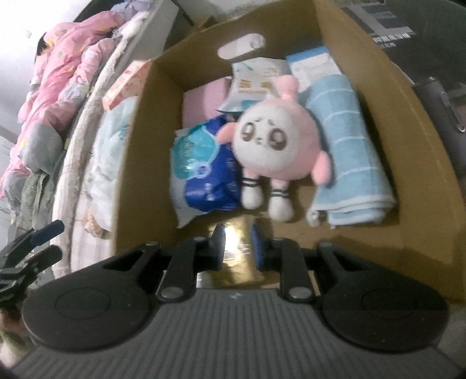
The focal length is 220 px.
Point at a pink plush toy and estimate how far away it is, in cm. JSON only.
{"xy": [274, 140], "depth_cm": 20.4}
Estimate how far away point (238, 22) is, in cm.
26.5
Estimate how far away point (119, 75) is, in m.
0.69
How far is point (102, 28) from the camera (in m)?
1.03
